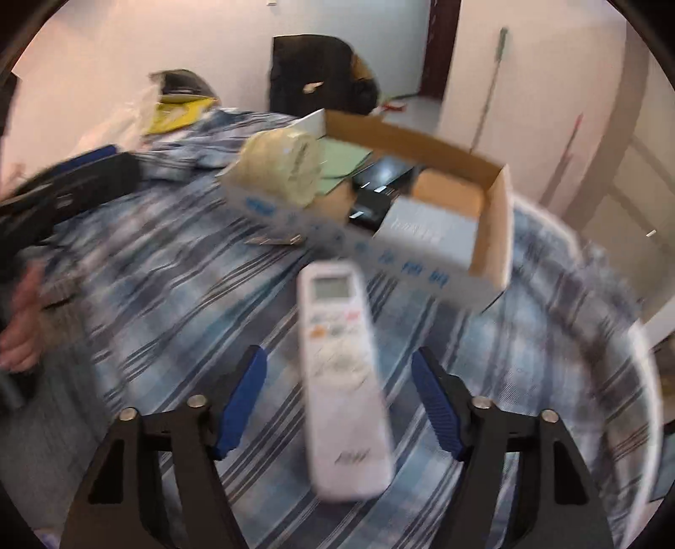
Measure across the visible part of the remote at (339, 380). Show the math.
Real size ≈ 3.4 cm
Edge pixels: (302, 385), (379, 376)
Size in pixels = √((379 − 302)² + (385 − 376)²) = 78 px
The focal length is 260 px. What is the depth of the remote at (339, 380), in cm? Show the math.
Depth = focal length × real size / size in pixels = 260 × 3.4 / 78 = 11.3 cm
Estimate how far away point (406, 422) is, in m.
0.13
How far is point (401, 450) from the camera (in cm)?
12.1
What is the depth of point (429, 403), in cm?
8.7
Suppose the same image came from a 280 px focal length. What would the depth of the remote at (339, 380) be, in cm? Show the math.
Depth = focal length × real size / size in pixels = 280 × 3.4 / 78 = 12.2 cm
